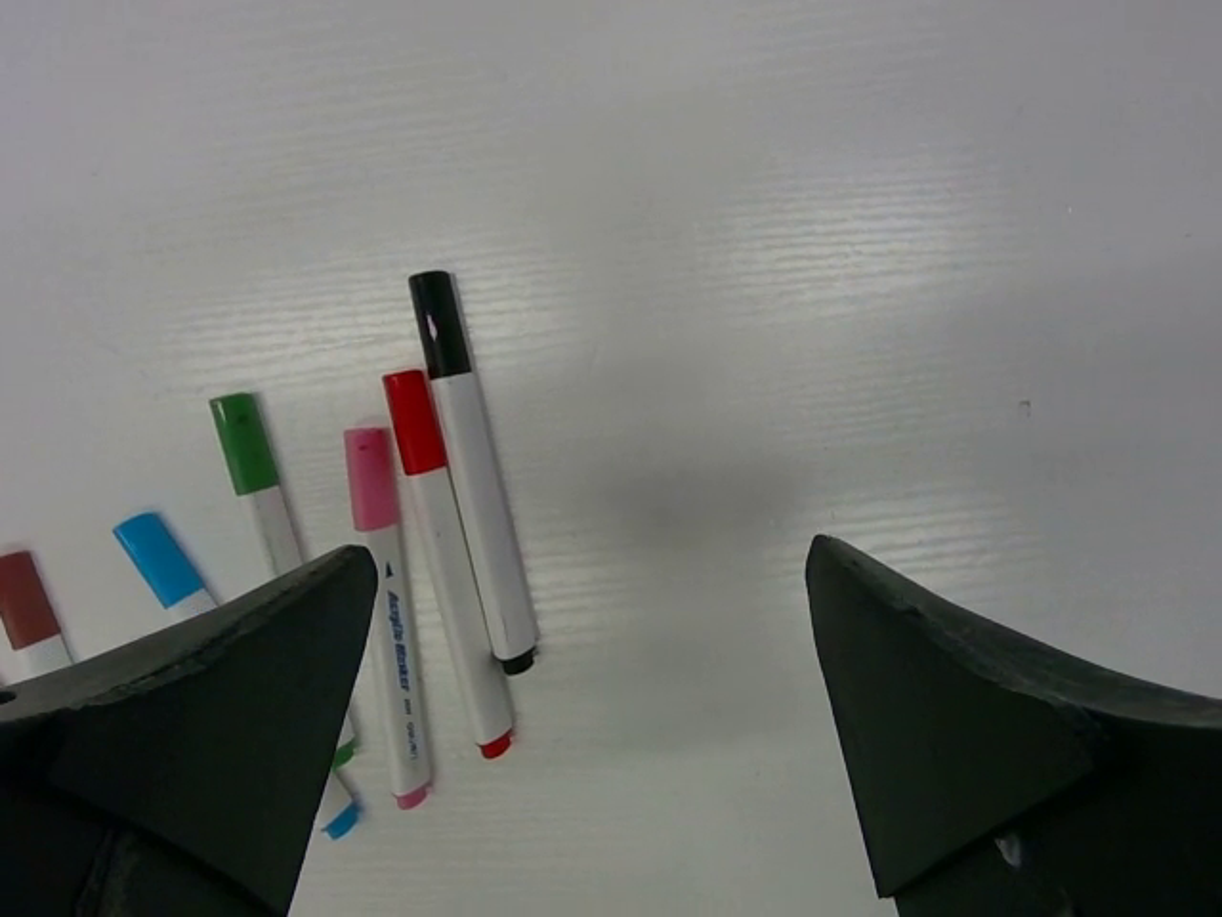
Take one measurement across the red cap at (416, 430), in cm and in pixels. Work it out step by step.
Actual size ≈ 3.1 cm
Edge pixels: (402, 371), (427, 471)
Apparent size = √((427 - 402)² + (471 - 371)²) = 103 px
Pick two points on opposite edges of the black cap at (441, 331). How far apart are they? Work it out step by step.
Actual size ≈ 3.0 cm
Edge pixels: (428, 271), (450, 374)
Apparent size = √((450 - 428)² + (374 - 271)²) = 105 px
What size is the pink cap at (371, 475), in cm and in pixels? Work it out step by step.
Actual size ≈ 3.0 cm
Edge pixels: (366, 429), (377, 527)
Apparent size = √((377 - 366)² + (527 - 429)²) = 99 px
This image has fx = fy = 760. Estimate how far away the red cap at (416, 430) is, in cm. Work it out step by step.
Distance from the camera = focal length · actual size / apparent size = 760 · 3.1 / 103 = 22.9 cm
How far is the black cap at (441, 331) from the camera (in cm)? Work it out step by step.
Distance from the camera = focal length · actual size / apparent size = 760 · 3.0 / 105 = 21.7 cm
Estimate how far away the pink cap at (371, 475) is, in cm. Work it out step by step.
Distance from the camera = focal length · actual size / apparent size = 760 · 3.0 / 99 = 23.0 cm
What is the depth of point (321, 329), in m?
0.23
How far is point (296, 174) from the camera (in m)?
0.22
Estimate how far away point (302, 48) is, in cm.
21.7
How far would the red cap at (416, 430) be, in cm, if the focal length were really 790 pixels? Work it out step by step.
Distance from the camera = focal length · actual size / apparent size = 790 · 3.1 / 103 = 23.8 cm
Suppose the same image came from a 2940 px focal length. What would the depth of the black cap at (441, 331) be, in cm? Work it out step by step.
Distance from the camera = focal length · actual size / apparent size = 2940 · 3.0 / 105 = 84.0 cm
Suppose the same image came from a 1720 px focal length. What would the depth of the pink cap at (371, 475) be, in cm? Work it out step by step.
Distance from the camera = focal length · actual size / apparent size = 1720 · 3.0 / 99 = 52.1 cm
